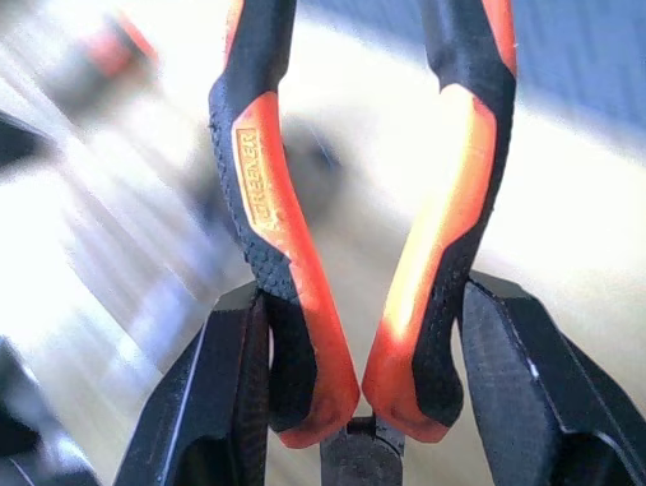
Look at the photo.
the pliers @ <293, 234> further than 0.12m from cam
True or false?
False.

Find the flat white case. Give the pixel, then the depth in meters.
I can't see the flat white case here.

